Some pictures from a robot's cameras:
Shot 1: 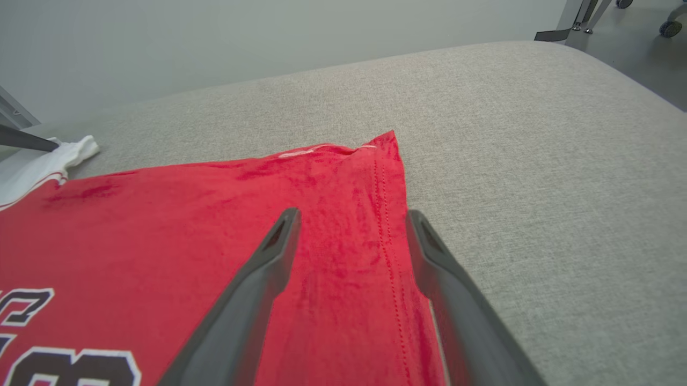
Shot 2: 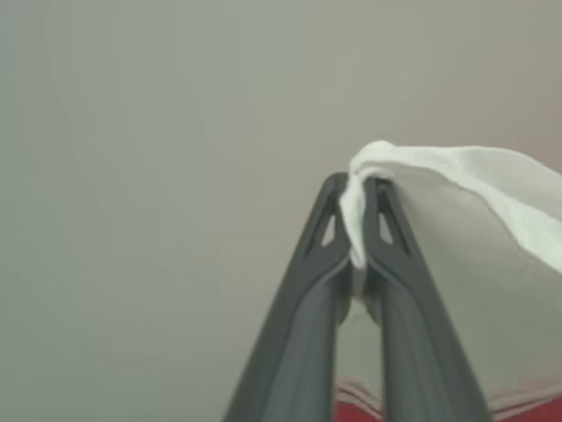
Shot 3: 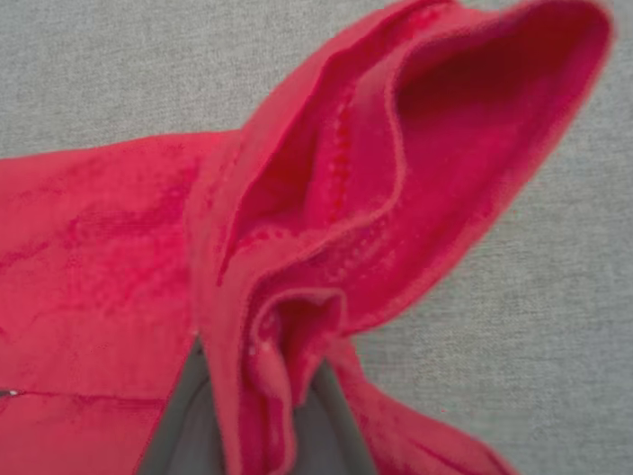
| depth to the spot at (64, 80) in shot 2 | 24.6 centimetres |
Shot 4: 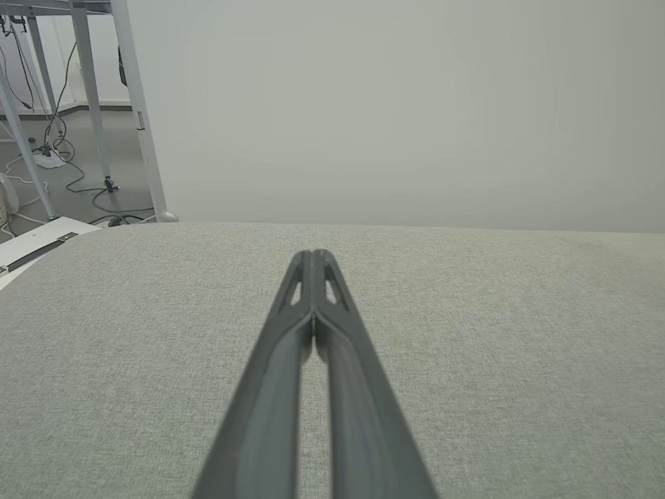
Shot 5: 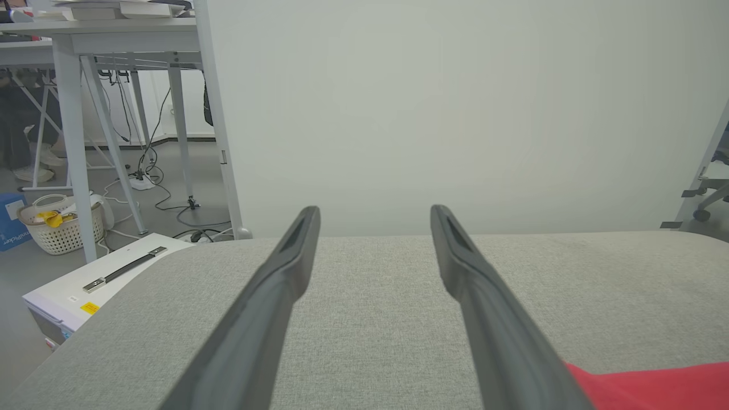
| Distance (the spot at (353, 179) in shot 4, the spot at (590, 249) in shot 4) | 36.8 centimetres |
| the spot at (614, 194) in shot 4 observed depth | 67.6 centimetres |
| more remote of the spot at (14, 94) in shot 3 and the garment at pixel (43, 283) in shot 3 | The spot at (14, 94) in shot 3 |
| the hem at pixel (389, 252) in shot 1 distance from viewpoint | 13.8 centimetres |
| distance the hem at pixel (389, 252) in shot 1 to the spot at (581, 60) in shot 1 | 32.6 centimetres |
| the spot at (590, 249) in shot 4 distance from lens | 41.7 centimetres |
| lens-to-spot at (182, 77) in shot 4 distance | 54.2 centimetres |
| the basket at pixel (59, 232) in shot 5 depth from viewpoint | 82.6 centimetres |
